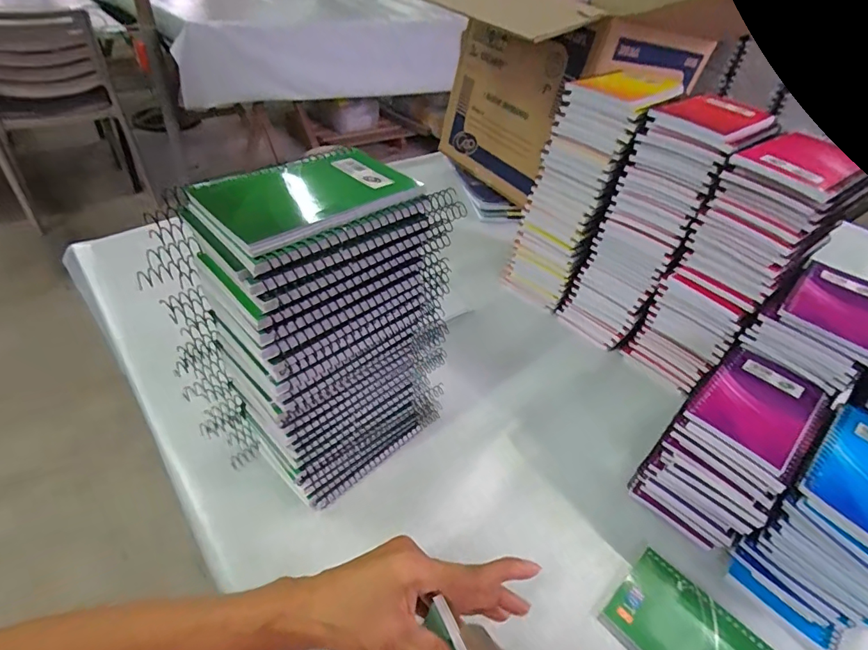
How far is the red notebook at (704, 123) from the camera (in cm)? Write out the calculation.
Edge pixels: (649, 112), (775, 124)
True size ≈ 13.2 cm
Size in pixels = √((775 − 649)² + (124 − 112)²) = 127 px
Focal length ≈ 480 px
Distance from the camera = focal length × true size / size in pixels = 480 × 13.2 / 127 = 49.9 cm
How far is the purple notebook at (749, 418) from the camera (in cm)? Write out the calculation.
Edge pixels: (714, 371), (807, 435)
True size ≈ 10.2 cm
Size in pixels = √((807 − 714)² + (435 − 371)²) = 113 px
Distance from the camera = focal length × true size / size in pixels = 480 × 10.2 / 113 = 43.3 cm
